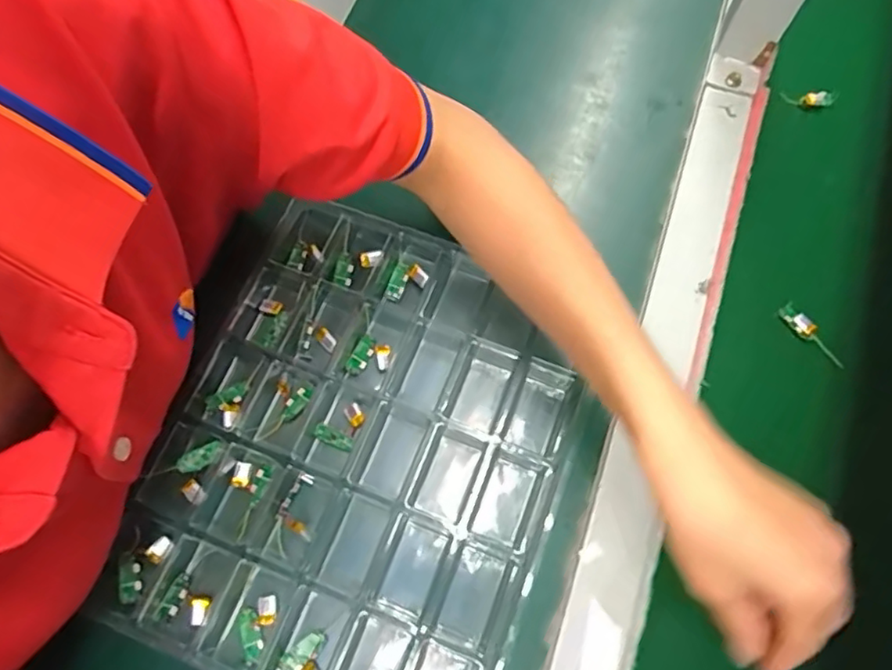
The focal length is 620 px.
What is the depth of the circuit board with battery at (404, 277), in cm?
43.1
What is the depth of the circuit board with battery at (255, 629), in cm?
36.3
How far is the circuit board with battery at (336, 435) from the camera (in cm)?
39.7
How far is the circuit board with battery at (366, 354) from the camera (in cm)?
41.3
